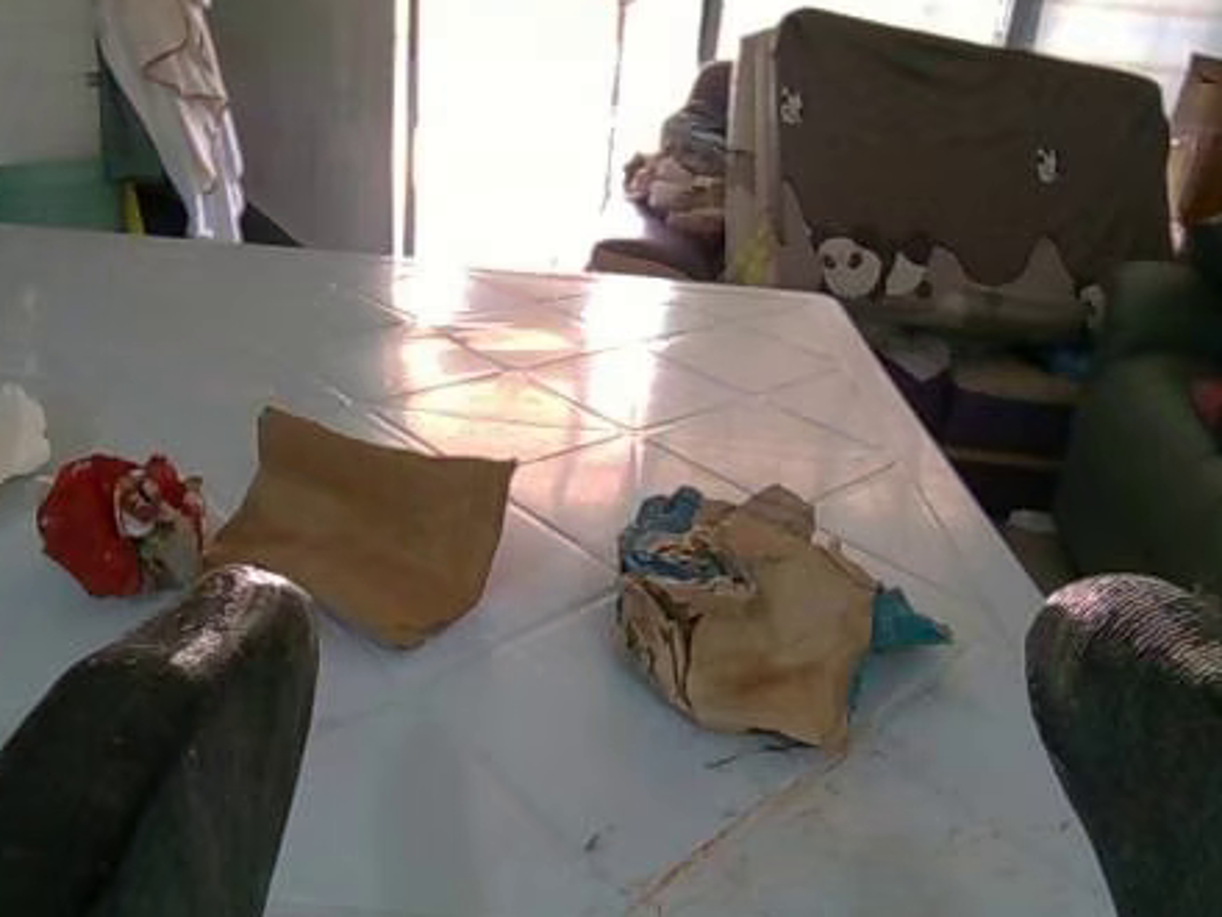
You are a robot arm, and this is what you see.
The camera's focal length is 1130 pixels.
- Does the small red scrap seen at (120, 523) measure wider than 3cm across? Write 1 for yes and 0 for no.
- 1
- What's the distance to the small red scrap seen at (120, 523) from the camera position?
- approx. 34.8cm
